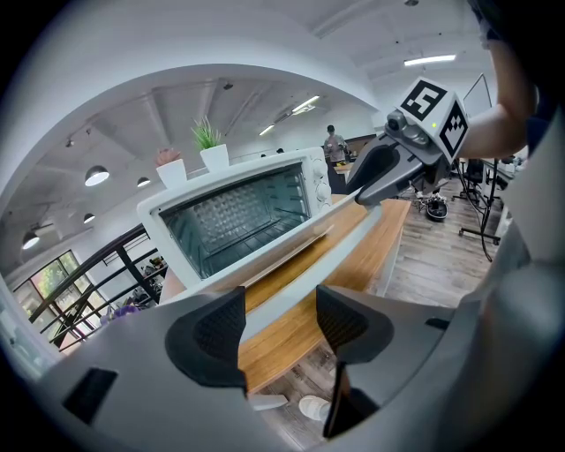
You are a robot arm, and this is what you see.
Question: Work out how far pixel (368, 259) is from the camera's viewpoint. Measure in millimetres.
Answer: The distance between the lens and pixel (368, 259) is 287 millimetres.

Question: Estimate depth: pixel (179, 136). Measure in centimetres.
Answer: From the viewpoint of this photo, pixel (179, 136) is 353.3 centimetres away.

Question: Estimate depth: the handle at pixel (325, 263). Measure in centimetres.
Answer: The distance between the lens and the handle at pixel (325, 263) is 11.0 centimetres.

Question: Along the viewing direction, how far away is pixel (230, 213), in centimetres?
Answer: Pixel (230, 213) is at a depth of 47.3 centimetres.

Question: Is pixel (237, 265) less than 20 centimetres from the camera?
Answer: yes

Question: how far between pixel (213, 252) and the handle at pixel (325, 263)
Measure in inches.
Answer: The actual distance between pixel (213, 252) and the handle at pixel (325, 263) is close to 16.9 inches.

